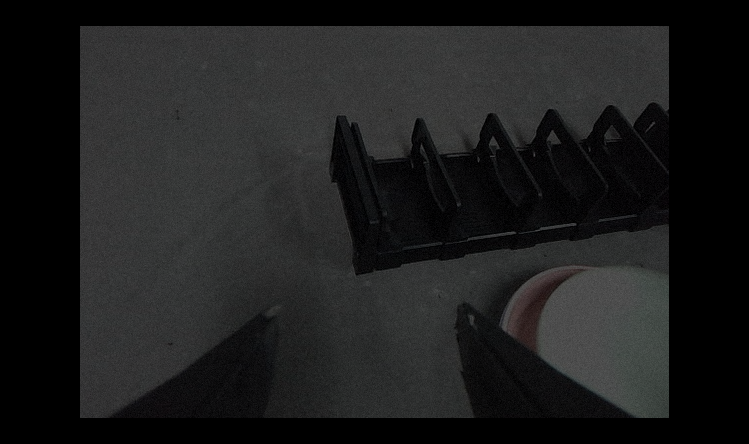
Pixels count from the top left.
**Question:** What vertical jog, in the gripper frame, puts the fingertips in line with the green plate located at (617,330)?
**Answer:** Down: 16 cm

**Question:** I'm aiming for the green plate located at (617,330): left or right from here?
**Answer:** Right

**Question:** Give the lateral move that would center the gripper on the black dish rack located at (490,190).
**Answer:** Right: 12 cm

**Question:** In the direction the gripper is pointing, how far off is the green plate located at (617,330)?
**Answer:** 23 cm

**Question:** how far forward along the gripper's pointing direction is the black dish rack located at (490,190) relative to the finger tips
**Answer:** 33 cm

